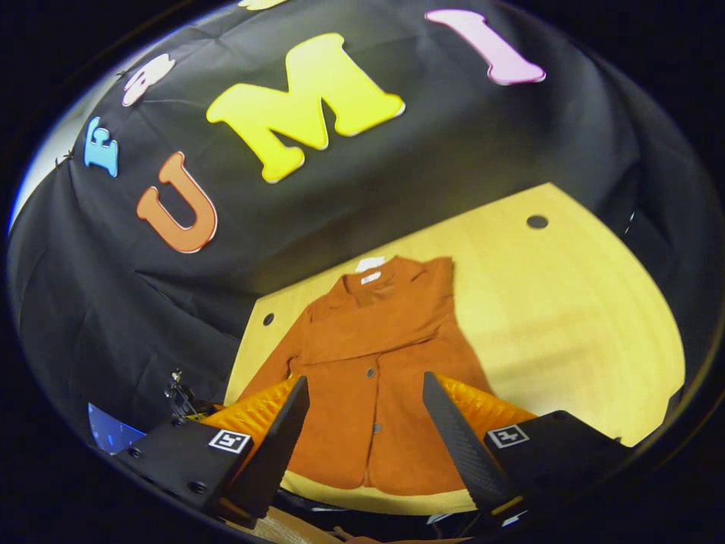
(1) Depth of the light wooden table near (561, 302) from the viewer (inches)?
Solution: 12.2 inches.
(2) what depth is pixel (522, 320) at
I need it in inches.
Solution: 13.3 inches.
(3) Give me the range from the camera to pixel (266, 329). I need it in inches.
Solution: 30.2 inches.
